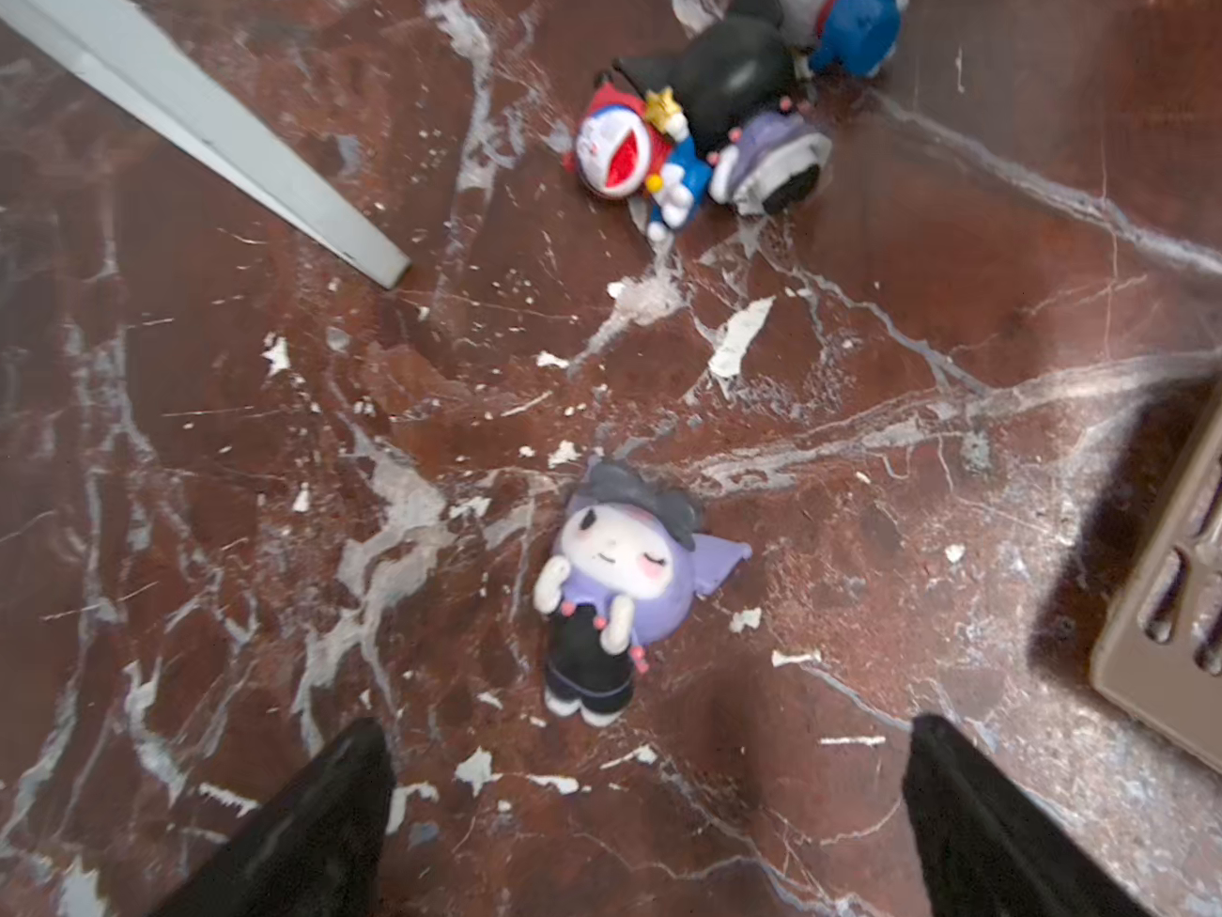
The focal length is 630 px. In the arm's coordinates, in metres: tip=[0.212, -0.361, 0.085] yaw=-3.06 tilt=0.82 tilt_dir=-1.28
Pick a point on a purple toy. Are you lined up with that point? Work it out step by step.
Purple toy: pixel (625, 575)
Going straight down, the gripper lands at: (707, 701)
Error right in the picture ~ -0.013 m
Error up in the picture ~ 0.027 m
Picture right, in the arm's axes = (cos(yaw), sin(yaw)) = (cos(-3.06), sin(-3.06)) = (-0.997, -0.082)
Picture up, in the arm's axes = (-sin(yaw), cos(yaw)) = (0.082, -0.997)
Move = error right * picture right + error up * picture up = -0.013 * (-0.997, -0.082) + 0.027 * (0.082, -0.997) = (0.015, -0.026) m
New position = tip + move = (0.212, -0.361) + (0.015, -0.026) = (0.227, -0.387) m
Distance to move = sqrt(0.015**2 + (-0.026)**2) = 0.030 m
Lined up (within 0.02 m)? 0.030 >= 0.02, so no
